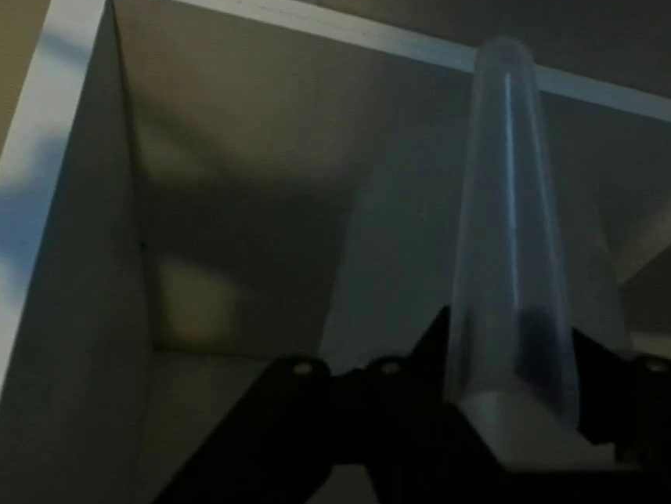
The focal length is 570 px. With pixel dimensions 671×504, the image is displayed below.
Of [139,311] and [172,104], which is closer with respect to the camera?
[172,104]

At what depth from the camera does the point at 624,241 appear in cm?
30.9

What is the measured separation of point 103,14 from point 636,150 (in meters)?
0.206

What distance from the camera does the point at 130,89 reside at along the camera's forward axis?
21.4cm

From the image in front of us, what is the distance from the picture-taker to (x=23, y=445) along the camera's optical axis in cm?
14.4

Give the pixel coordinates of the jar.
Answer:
(511,212)

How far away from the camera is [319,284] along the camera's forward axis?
1.185ft

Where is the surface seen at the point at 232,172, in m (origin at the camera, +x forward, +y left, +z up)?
(0.258, 0.045, 0.035)

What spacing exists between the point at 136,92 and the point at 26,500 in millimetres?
136

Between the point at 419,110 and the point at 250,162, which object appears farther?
the point at 250,162

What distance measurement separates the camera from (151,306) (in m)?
0.398

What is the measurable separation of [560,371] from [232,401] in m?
0.388

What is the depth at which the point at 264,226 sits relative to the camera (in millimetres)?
301

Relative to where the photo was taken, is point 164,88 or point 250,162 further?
point 250,162

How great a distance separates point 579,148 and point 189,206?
0.181 meters

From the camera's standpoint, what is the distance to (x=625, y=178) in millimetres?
254

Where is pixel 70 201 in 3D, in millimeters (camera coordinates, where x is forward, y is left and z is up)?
(163, 71, 13)

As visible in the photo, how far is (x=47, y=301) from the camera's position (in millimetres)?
152
